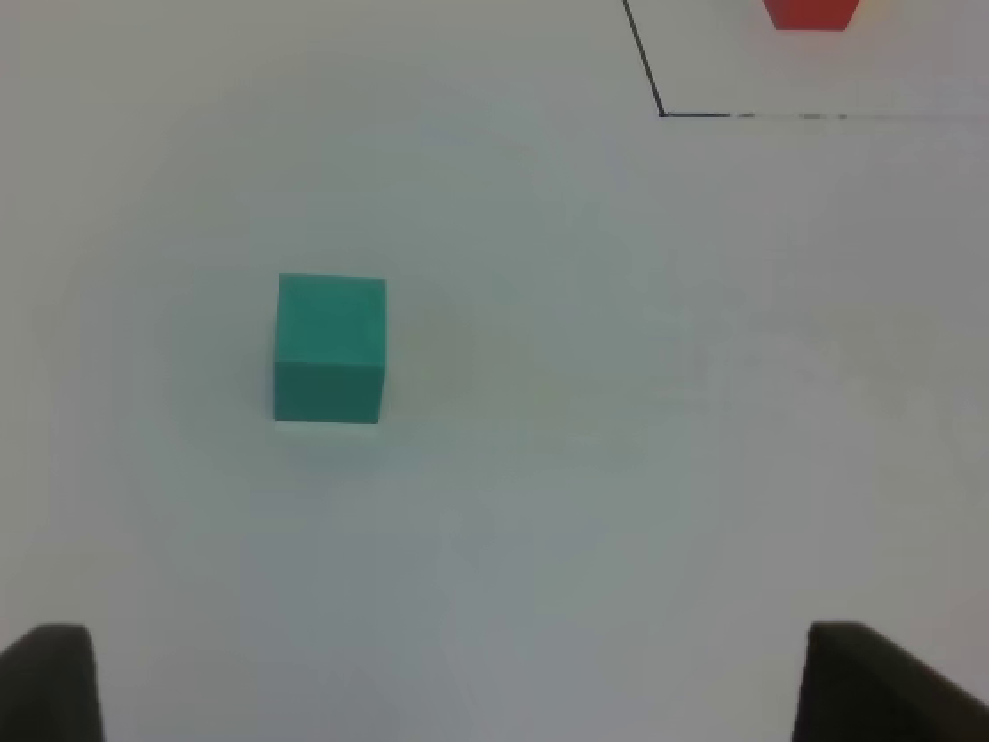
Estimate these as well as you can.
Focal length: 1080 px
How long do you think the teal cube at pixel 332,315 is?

2.1 inches

